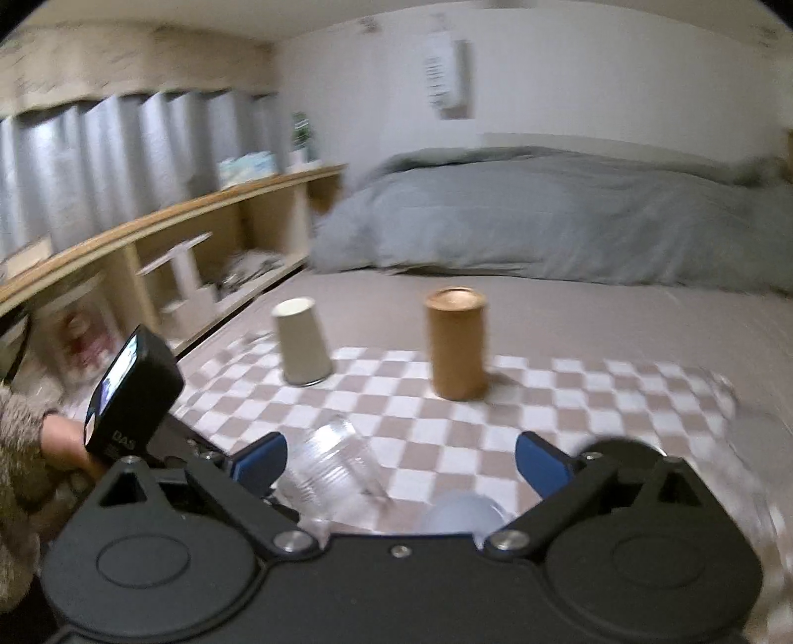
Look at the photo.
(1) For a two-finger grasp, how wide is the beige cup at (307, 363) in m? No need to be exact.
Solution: ~0.06 metres.
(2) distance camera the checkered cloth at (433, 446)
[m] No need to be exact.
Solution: ~0.38 metres.
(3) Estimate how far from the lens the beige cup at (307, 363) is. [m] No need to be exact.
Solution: ~0.50 metres.
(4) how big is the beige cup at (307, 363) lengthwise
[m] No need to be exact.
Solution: ~0.12 metres.
